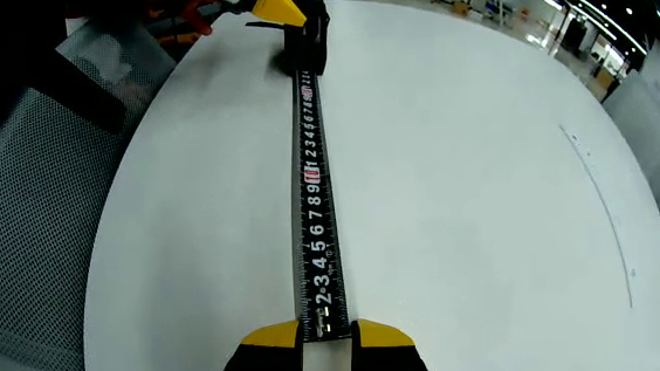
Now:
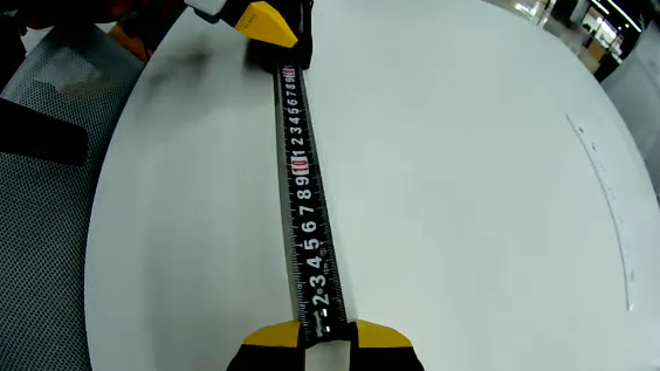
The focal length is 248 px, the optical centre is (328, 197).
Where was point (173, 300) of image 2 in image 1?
[176, 251]
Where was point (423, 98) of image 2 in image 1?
[423, 105]
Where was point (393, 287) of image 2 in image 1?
[385, 255]
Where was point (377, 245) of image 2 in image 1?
[371, 217]
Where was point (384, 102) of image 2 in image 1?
[387, 105]
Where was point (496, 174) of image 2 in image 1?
[489, 172]
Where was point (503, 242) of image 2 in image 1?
[495, 231]
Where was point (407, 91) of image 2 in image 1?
[409, 99]
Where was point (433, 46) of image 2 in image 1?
[438, 65]
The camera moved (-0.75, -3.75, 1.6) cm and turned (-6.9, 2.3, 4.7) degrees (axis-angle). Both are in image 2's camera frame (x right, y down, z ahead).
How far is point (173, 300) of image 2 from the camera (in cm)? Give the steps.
In image 1: (176, 251)
Lens distortion: too large to triangulate
Estimated depth ≈ 12.6 cm
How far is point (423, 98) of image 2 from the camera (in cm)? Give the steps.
In image 1: (423, 105)
Lens distortion: too large to triangulate
Estimated depth ≈ 20.0 cm
